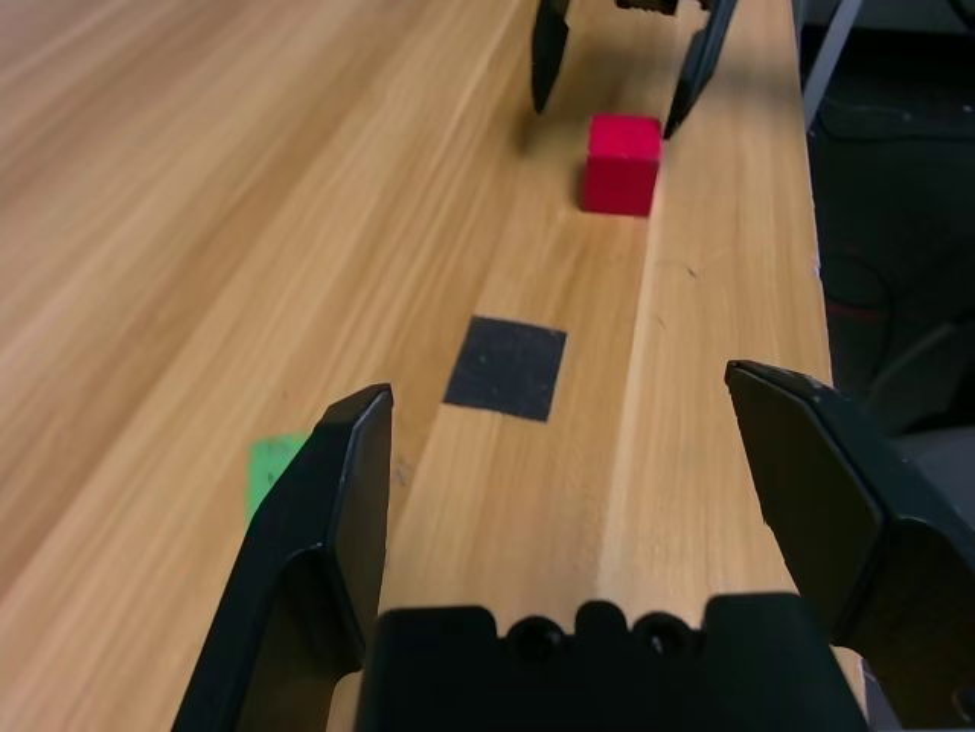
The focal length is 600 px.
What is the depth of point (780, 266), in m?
0.320
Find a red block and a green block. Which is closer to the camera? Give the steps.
Red block: pixel (625, 141), depth ~ 32.7 cm
Green block: pixel (271, 453), depth ~ 21.4 cm
Comparison: 21.4 < 32.7
Closer: green block
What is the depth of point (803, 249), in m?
0.327
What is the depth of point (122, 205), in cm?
36.8
